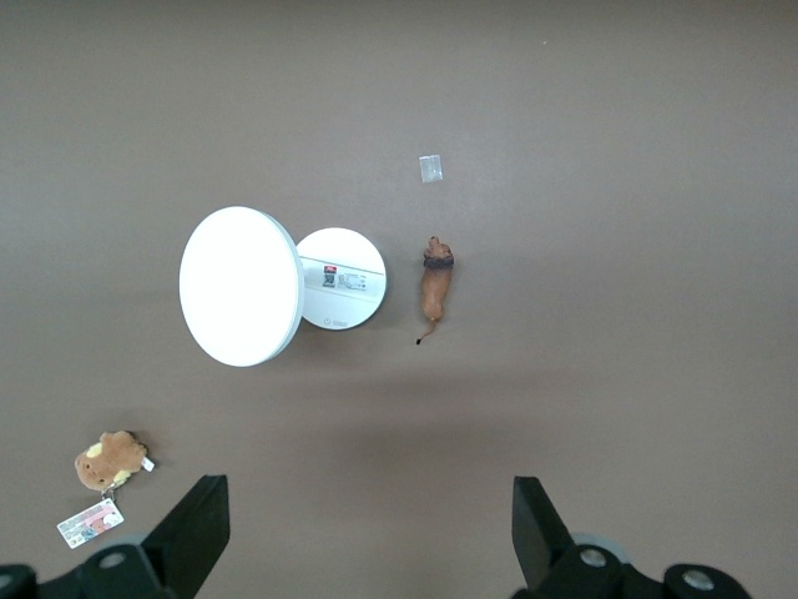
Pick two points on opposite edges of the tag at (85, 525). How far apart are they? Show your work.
True size ≈ 7.8 cm
Edge pixels: (64, 537), (116, 509)
Size in the image = √((116 − 64)² + (537 − 509)²) = 59 px
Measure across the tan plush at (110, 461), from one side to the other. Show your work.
True size ≈ 5.6 cm
Edge pixels: (96, 444), (126, 479)
Size in the image = √((126 − 96)² + (479 − 444)²) = 46 px
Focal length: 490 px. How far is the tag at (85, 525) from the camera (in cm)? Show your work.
Depth = focal length × true size ÷ size in the image = 490 × 7.8 ÷ 59 = 64.8 cm
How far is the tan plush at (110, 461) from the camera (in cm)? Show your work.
Depth = focal length × true size ÷ size in the image = 490 × 5.6 ÷ 46 = 59.7 cm
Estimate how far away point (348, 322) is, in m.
0.55
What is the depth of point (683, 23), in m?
0.54
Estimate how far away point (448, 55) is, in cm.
55.8
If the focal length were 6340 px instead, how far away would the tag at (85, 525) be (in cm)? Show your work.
Depth = focal length × true size ÷ size in the image = 6340 × 7.8 ÷ 59 = 838.2 cm
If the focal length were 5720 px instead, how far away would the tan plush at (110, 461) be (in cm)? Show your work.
Depth = focal length × true size ÷ size in the image = 5720 × 5.6 ÷ 46 = 696.3 cm
